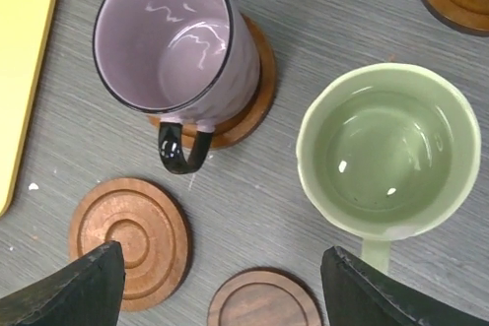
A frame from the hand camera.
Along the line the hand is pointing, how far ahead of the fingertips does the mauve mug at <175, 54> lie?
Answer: It's 21.7 cm.
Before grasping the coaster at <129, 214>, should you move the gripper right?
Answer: no
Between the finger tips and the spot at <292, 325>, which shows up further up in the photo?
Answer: The finger tips are further up in the photo.
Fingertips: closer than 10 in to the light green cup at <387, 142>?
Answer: yes
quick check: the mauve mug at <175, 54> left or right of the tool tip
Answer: Left, as far as I can tell.
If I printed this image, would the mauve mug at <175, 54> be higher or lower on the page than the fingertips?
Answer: In the image, the mauve mug at <175, 54> appears higher than the fingertips.
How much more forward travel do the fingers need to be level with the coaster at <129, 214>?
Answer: Close to 13.5 cm.
